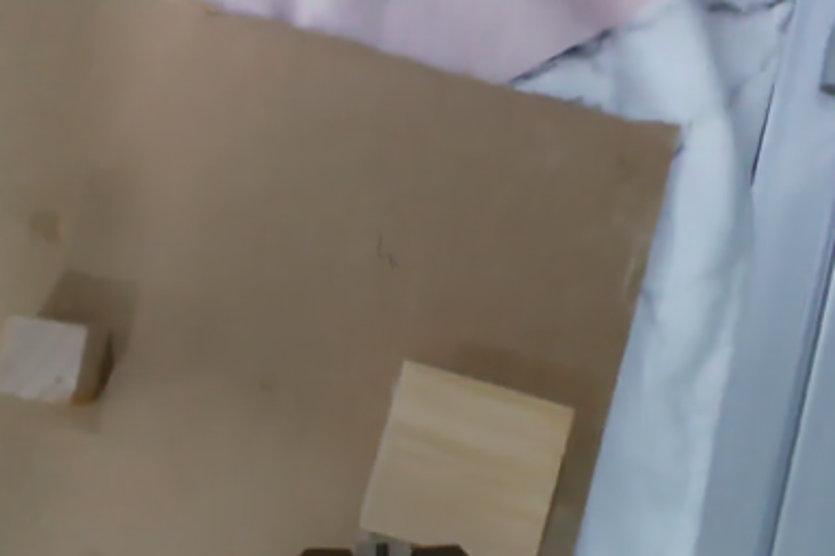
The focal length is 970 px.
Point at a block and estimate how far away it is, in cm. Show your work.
Position in the image: (472, 446)
Edge pixels: (382, 444), (553, 492)
Size in the image = sqrt((553 - 382)**2 + (492 - 444)**2) = 178 px
Physical size ~ 6.1 cm
Depth = focal length * physical size / size in the image = 970 * 6.1 / 178 = 33.2 cm
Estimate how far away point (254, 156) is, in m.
0.401
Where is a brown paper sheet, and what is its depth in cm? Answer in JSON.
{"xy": [11, 139], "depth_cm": 40.1}
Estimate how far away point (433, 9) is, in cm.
40.8
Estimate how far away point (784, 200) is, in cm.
40.7
